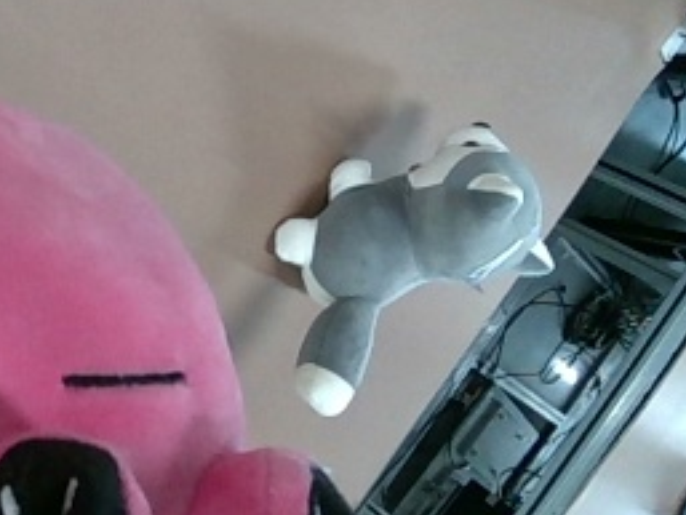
(1) What's the distance from my viewpoint to point column 535, row 113?
A) 70.1 inches B) 43.4 inches
Solution: B
(2) Is point column 153, row 57 or is point column 543, row 262 the farther one from the camera?
A) point column 153, row 57 B) point column 543, row 262
Solution: B
(3) Distance of point column 631, row 100 from the lens?
A) 48.9 inches B) 34.1 inches
Solution: A
(4) I need to know which of point column 361, row 172 and point column 153, row 62 is farther from the camera.
A) point column 153, row 62 B) point column 361, row 172
Solution: B
